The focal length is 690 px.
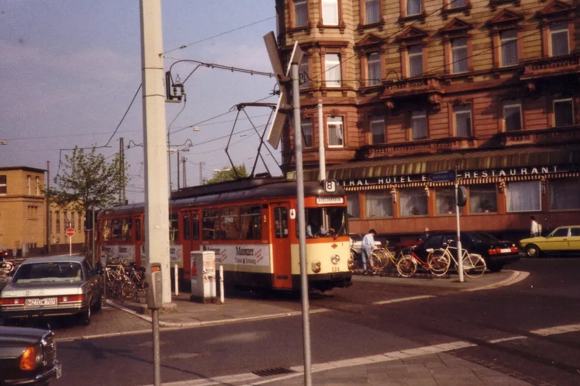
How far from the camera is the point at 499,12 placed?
36.6m

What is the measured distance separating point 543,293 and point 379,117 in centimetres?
2426

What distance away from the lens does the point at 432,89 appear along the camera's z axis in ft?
124

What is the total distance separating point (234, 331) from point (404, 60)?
29219 mm

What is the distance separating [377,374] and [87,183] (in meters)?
34.4

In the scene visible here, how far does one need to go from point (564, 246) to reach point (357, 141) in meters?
14.7

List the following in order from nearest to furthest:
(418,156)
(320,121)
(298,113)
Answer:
1. (298,113)
2. (320,121)
3. (418,156)

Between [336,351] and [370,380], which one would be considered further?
[336,351]

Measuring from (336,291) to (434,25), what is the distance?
2323cm

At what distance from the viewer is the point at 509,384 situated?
8180mm

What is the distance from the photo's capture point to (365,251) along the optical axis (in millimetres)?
25938

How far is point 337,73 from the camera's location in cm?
4044

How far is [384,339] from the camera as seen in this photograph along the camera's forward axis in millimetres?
11625

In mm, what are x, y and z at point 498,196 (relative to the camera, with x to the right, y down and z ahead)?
(10883, 194, 35906)

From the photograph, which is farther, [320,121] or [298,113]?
[320,121]

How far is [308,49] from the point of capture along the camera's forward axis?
39.8 meters

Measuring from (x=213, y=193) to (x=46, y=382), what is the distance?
15.0 metres

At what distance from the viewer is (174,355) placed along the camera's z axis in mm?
10922

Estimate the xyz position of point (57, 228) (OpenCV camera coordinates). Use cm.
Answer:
(-2535, 391, 7475)

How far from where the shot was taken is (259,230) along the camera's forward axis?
1867 cm

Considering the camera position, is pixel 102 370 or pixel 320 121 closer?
pixel 102 370

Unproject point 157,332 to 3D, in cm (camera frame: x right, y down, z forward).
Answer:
(-131, 138, 680)

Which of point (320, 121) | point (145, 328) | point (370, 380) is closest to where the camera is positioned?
point (370, 380)
